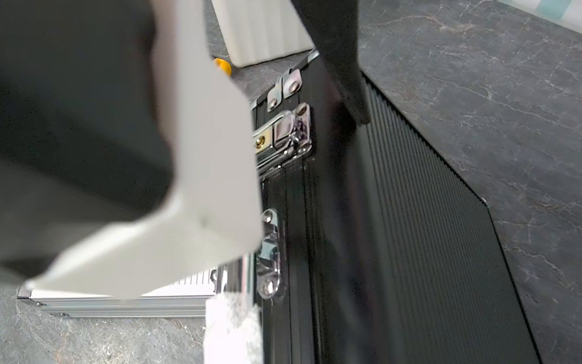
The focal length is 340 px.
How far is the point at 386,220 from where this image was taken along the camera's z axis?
127 millimetres

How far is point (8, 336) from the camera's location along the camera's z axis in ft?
0.968

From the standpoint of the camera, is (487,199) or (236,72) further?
(236,72)

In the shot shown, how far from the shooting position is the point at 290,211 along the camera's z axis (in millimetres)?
134

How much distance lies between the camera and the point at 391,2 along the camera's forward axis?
1.710 feet

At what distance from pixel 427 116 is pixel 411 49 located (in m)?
0.102

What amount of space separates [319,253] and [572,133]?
14.22 inches

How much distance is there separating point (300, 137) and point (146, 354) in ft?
0.836

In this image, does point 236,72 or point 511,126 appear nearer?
point 511,126

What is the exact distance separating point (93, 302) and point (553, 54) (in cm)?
52.5

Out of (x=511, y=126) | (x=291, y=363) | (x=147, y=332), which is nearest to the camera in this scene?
(x=291, y=363)

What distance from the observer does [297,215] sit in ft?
0.430

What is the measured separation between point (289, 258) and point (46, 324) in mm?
332

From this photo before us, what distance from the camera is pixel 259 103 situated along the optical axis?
177 millimetres

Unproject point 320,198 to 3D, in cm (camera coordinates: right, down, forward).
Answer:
(1.0, 0.6, 12.9)

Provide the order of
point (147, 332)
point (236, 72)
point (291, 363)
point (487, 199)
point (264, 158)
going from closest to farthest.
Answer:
point (291, 363) < point (264, 158) < point (147, 332) < point (487, 199) < point (236, 72)

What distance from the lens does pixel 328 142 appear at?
138mm

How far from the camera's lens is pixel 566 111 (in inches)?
15.48

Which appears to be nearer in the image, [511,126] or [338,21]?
[338,21]

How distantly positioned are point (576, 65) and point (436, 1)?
0.172m

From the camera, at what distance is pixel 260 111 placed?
0.176 m

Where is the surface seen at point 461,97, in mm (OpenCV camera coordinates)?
(175, -81, 416)

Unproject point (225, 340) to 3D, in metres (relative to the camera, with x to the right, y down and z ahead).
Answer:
(-0.016, 0.035, 0.075)
